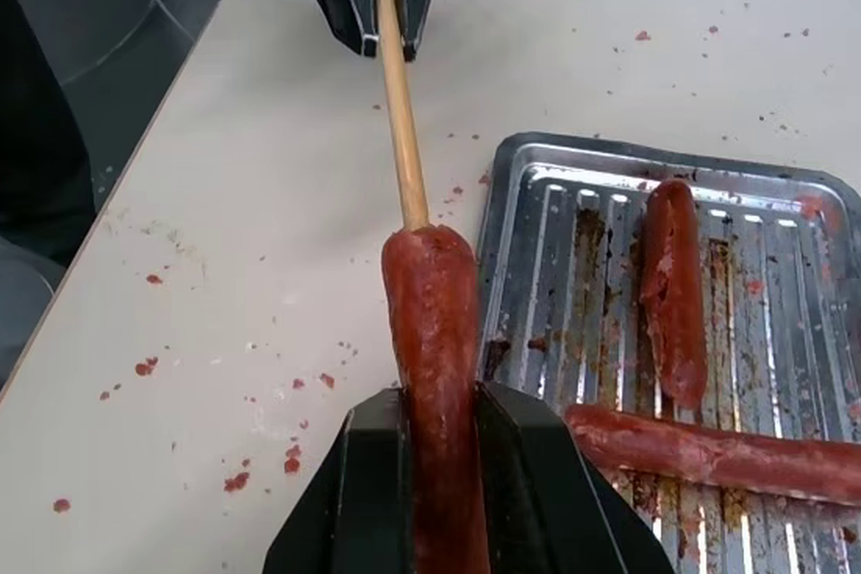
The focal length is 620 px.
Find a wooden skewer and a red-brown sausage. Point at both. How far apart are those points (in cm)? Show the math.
Wooden skewer: at (396, 75), depth ≈ 13.4 cm
Red-brown sausage: at (669, 282), depth ≈ 21.0 cm
Offset across the image ≈ 9.8 cm
Depth offset = 21.0 - 13.4 = 7.6 cm
Total distance = sqrt(offset across the image^2 + depth offset^2) = sqrt(9.8^2 + 7.6^2) = 12.4 cm
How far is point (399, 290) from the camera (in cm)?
10.3
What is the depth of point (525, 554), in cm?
6.7
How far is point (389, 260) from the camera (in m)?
0.11
